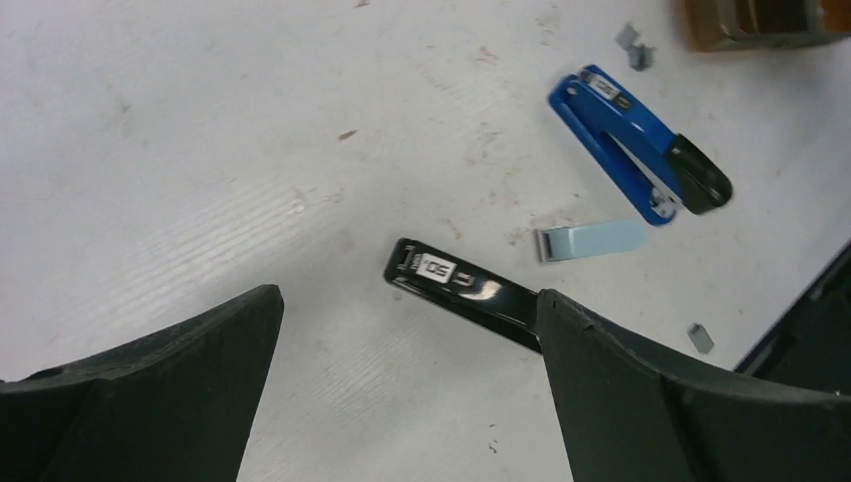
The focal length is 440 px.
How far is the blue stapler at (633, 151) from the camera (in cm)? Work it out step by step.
Physical size ≈ 5.5 cm
Edges: (609, 176), (662, 123)
Apparent size = sqrt((662 - 609)^2 + (176 - 123)^2) = 75 px
Depth = focal length * physical size / apparent size = 440 * 5.5 / 75 = 32.3 cm
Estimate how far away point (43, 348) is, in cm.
22.1
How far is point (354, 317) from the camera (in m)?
0.28
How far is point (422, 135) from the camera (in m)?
0.30
